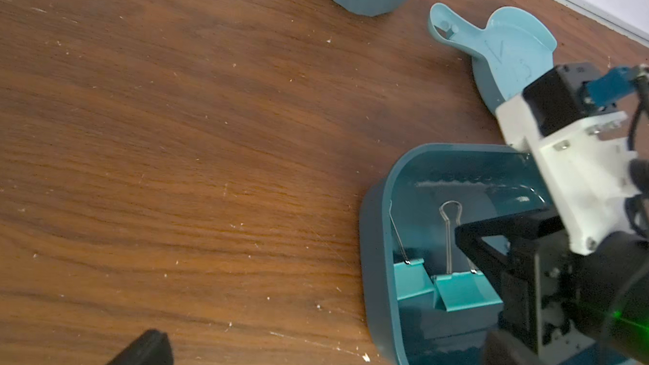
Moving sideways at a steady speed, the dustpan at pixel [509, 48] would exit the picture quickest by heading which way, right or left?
Right
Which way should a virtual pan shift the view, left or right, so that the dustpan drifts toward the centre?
Right
